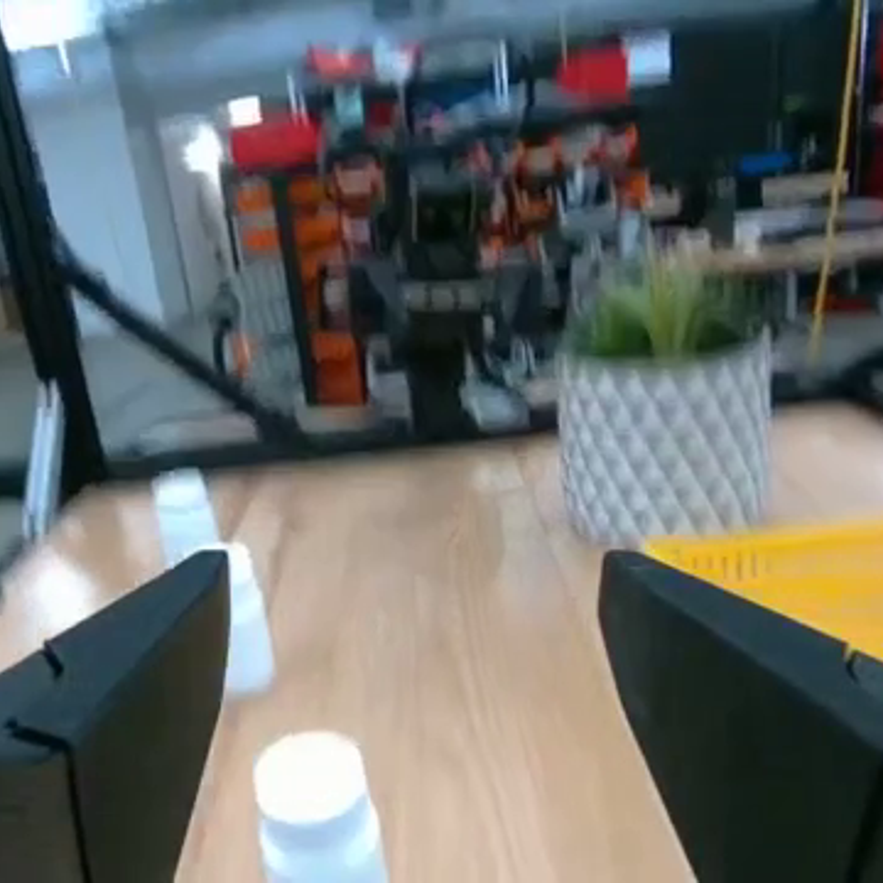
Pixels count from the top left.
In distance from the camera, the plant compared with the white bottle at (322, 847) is farther.
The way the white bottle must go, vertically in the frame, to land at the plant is up.
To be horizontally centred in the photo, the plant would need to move left.
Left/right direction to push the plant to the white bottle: left.
